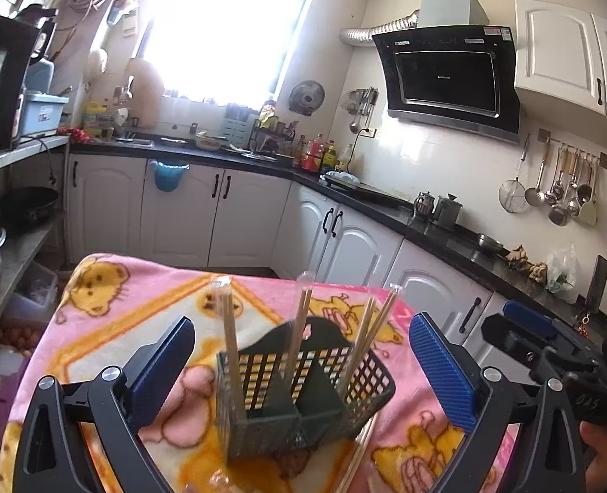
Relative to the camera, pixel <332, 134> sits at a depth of 207.9 centimeters.
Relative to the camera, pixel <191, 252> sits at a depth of 141.3 centimeters.
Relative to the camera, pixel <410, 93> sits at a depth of 132.5 centimeters.
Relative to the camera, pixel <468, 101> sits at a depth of 102.1 centimeters.
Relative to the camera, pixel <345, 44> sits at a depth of 181.6 centimeters.
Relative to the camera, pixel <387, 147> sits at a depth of 165.9 centimeters.
